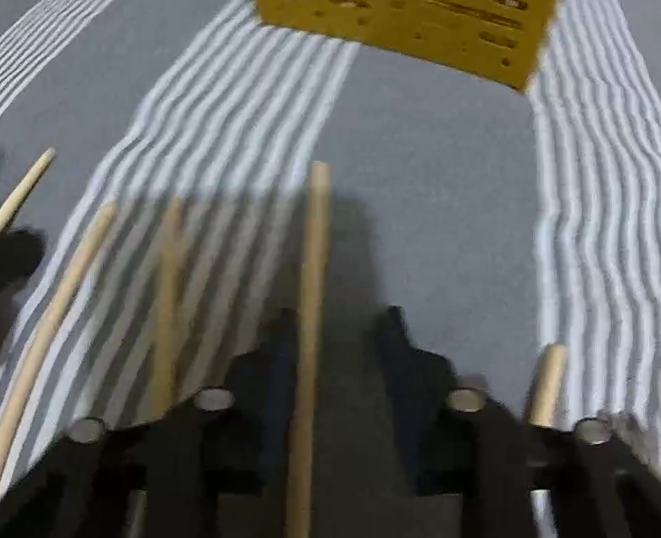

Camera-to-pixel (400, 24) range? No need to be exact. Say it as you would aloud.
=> seven inches
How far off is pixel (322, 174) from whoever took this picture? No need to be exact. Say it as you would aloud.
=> six inches
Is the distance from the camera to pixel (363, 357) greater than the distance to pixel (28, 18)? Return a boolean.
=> false
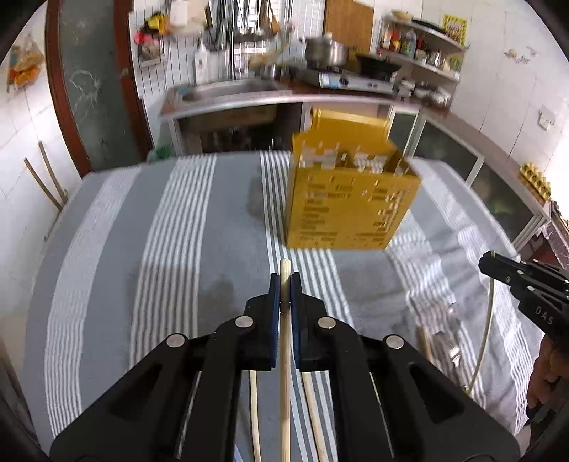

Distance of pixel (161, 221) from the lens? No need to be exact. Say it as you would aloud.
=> twelve inches
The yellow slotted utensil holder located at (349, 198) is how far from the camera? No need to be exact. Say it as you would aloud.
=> nine inches
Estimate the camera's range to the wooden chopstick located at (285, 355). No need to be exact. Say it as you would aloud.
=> four inches
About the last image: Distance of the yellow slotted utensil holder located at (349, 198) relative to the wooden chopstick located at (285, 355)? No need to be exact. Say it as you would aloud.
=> seven inches
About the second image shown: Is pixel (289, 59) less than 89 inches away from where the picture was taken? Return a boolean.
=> true
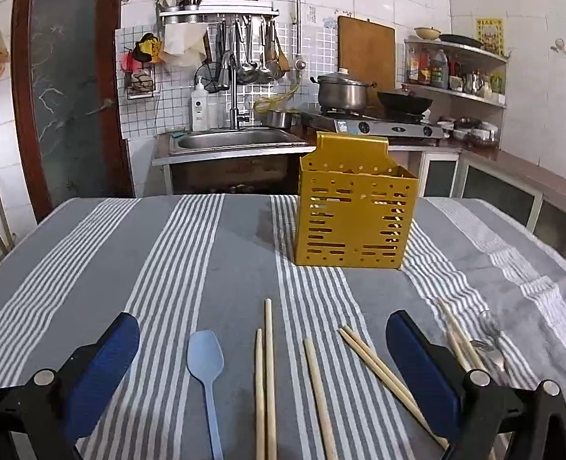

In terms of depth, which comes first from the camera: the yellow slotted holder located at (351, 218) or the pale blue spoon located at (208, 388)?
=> the pale blue spoon
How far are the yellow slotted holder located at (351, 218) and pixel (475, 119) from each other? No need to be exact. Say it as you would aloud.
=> seventy-eight inches
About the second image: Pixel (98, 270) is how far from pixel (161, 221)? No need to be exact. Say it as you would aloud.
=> five inches
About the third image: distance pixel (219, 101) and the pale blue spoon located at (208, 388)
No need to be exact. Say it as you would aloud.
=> fifty-six inches
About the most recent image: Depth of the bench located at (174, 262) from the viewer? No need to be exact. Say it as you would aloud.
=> fifteen inches
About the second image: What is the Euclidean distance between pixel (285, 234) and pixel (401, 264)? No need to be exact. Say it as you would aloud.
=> seven inches
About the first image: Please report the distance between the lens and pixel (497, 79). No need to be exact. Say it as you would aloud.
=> seven inches
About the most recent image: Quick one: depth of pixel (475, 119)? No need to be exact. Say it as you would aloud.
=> sixty-six inches
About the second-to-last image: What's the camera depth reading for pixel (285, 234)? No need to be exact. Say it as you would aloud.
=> twelve inches
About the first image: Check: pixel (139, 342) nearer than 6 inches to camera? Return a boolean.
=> true
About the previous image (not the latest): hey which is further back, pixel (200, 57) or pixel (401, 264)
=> pixel (200, 57)
